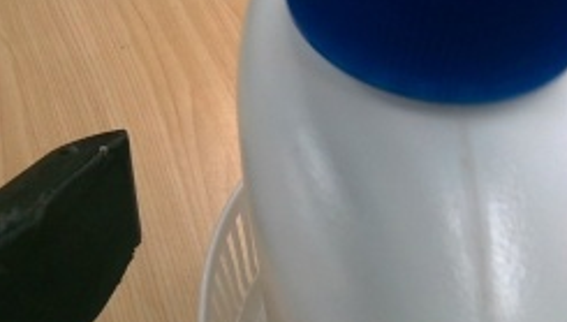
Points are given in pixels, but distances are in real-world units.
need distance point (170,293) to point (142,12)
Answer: 20.6 cm
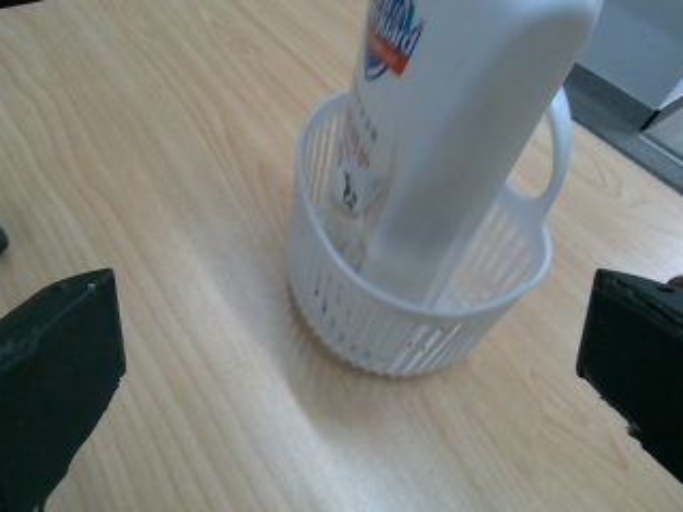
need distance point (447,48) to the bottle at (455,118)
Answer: 1.9 cm
